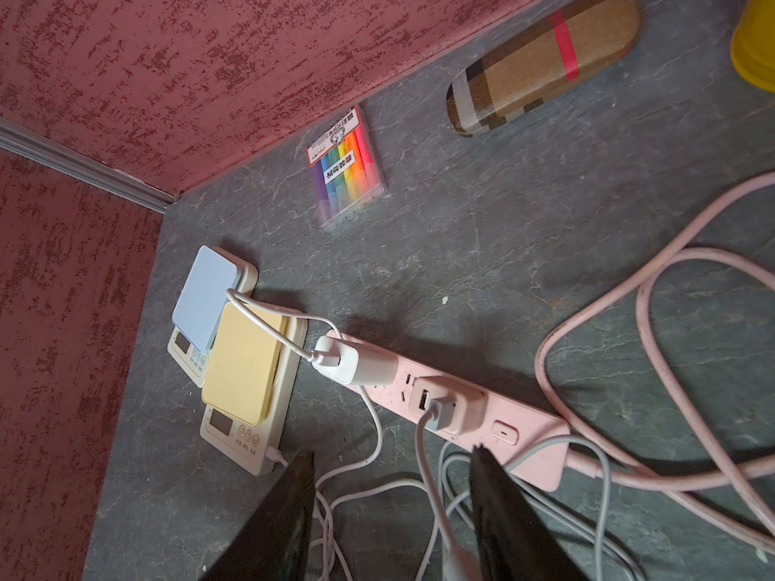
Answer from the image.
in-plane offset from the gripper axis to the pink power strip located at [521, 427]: Right by 9 cm, down by 10 cm
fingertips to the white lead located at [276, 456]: 31 cm
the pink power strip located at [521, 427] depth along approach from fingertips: 10 cm
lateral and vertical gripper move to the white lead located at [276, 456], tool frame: Left by 12 cm, down by 23 cm
